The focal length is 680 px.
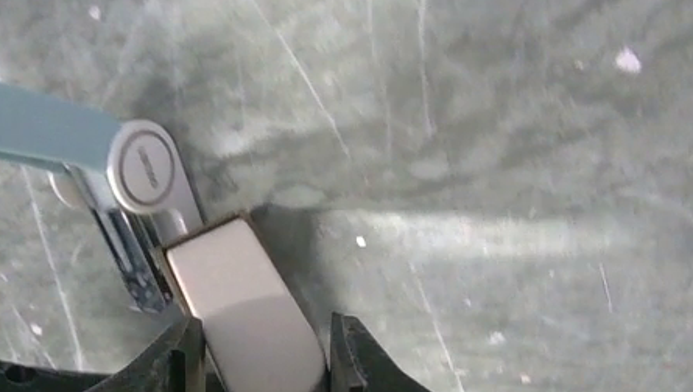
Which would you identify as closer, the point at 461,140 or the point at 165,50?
the point at 461,140

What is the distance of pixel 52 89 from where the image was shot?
208 millimetres

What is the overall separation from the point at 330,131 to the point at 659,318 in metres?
0.09

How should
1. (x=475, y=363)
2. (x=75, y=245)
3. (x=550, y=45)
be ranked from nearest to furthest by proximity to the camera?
(x=550, y=45), (x=475, y=363), (x=75, y=245)

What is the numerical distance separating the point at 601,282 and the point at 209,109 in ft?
0.35

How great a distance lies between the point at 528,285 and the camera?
0.543 ft

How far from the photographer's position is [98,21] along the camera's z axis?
185 millimetres

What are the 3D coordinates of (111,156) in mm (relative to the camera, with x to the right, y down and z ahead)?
(-62, -10, 175)

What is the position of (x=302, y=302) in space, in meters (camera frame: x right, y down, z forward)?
(-0.014, 0.033, 0.205)

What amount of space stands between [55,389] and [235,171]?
8.9cm

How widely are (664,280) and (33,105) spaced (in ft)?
0.48

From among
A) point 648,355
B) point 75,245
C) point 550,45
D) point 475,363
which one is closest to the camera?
point 550,45

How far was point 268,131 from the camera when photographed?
0.583 feet

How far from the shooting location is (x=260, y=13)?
0.16 metres

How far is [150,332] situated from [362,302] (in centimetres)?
10.1

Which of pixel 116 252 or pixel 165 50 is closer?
pixel 165 50

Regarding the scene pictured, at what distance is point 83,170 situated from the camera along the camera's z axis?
0.614ft

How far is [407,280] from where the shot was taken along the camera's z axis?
182 millimetres

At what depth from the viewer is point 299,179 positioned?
0.18 metres

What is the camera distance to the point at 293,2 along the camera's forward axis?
0.16 metres

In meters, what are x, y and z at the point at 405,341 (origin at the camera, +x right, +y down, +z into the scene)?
(0.017, 0.042, 0.193)

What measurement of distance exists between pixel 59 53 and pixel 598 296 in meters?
0.16
